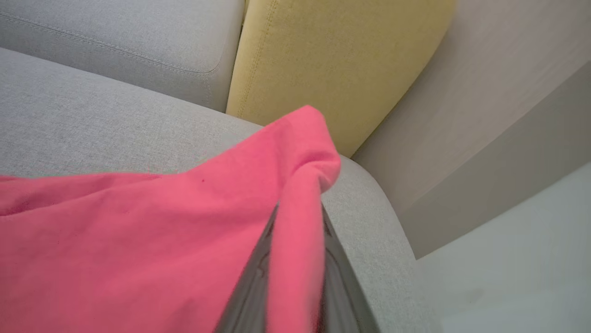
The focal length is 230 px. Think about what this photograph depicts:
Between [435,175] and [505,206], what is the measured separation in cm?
25.0

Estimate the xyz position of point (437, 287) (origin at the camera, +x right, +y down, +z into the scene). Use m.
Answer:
(0.380, 0.277, 0.603)

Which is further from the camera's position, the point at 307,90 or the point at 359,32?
the point at 307,90

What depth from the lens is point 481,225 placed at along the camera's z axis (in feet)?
1.759

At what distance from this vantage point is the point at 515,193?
0.433 m

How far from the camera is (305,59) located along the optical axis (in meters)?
0.359

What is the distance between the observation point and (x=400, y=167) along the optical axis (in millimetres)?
431

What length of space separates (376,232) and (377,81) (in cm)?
26.5

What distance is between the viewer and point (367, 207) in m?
0.350

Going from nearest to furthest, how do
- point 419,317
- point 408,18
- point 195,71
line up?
point 419,317 < point 408,18 < point 195,71

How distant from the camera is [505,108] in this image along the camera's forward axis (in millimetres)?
296

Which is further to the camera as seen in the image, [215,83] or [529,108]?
[215,83]

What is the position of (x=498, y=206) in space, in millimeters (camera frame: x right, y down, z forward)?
(426, 44, 464)

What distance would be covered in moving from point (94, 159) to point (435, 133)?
1.493ft

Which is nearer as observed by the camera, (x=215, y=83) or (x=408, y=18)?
(x=408, y=18)

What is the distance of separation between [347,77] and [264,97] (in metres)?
0.149

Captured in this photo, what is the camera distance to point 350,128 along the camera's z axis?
0.475 m

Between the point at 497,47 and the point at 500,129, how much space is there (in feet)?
0.400

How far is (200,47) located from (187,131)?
0.331 m

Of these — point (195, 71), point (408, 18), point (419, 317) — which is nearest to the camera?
point (419, 317)

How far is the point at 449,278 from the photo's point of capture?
22.97 inches

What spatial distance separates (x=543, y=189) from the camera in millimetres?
444

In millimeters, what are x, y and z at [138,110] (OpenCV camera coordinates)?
(-183, -87, 261)
